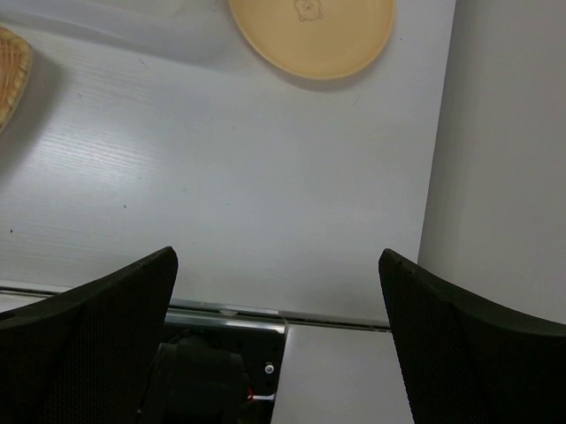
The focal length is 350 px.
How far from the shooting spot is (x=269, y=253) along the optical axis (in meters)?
0.40

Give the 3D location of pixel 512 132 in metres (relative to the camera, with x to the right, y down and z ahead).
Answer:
(0.246, -0.085, 0.381)

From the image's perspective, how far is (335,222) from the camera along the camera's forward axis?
0.42 metres

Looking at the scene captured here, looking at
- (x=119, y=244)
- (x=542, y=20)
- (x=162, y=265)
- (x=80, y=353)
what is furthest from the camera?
(x=542, y=20)

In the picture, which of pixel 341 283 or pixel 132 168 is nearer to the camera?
pixel 132 168

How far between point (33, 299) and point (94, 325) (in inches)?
13.08

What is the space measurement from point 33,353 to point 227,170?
32.7 centimetres

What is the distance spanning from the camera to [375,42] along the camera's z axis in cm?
42.0

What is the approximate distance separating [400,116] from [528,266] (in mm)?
220

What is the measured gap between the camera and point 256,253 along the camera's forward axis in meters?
0.40

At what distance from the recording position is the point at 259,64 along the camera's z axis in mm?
391

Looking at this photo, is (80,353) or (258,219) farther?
(258,219)

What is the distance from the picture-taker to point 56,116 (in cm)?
34.4

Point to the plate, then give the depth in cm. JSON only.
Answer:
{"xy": [312, 35], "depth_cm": 40.4}

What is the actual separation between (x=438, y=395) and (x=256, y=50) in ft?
1.22

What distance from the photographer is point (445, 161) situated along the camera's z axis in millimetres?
447

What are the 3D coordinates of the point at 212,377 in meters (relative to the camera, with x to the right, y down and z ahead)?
(-0.058, 0.124, 0.255)

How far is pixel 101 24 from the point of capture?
352 mm
